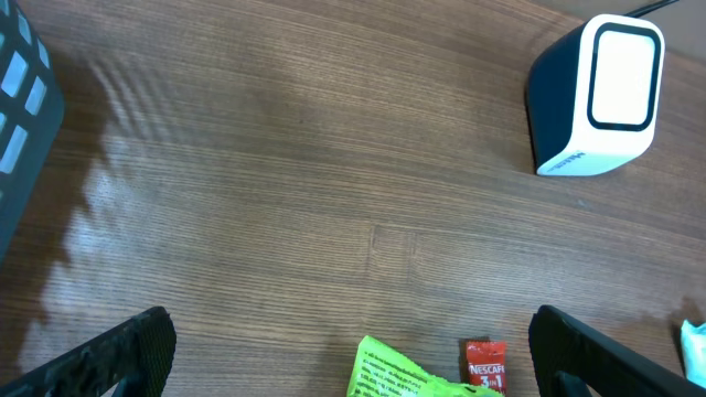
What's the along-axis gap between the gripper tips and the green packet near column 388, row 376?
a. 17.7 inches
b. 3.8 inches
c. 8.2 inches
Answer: b.
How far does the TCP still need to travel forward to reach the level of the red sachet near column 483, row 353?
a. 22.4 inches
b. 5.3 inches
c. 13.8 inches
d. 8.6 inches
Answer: b.
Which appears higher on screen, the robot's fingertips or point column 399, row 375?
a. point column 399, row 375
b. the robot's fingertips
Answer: b.
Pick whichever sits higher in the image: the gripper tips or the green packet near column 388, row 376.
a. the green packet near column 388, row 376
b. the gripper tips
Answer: b.
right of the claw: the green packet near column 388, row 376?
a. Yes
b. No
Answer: a.
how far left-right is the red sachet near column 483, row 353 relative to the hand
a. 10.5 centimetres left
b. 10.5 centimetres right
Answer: b.
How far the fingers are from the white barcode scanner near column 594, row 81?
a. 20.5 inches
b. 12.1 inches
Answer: b.
